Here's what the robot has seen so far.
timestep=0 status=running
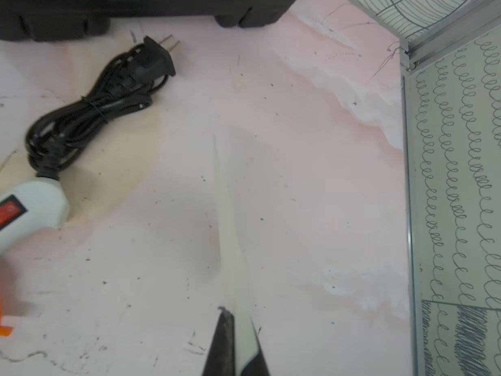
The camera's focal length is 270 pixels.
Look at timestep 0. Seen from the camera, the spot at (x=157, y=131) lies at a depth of 189 mm.
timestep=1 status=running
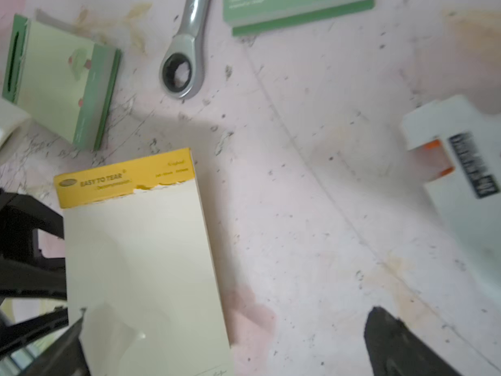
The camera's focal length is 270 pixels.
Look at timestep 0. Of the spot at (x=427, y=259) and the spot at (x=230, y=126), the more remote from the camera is the spot at (x=427, y=259).
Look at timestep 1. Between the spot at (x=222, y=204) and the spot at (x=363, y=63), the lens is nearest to the spot at (x=363, y=63).
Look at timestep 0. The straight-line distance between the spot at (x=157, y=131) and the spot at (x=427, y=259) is 356 mm.
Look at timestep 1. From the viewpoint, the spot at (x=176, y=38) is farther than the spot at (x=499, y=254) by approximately 67 mm.
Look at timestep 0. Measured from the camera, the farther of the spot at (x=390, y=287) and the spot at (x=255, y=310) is the spot at (x=390, y=287).
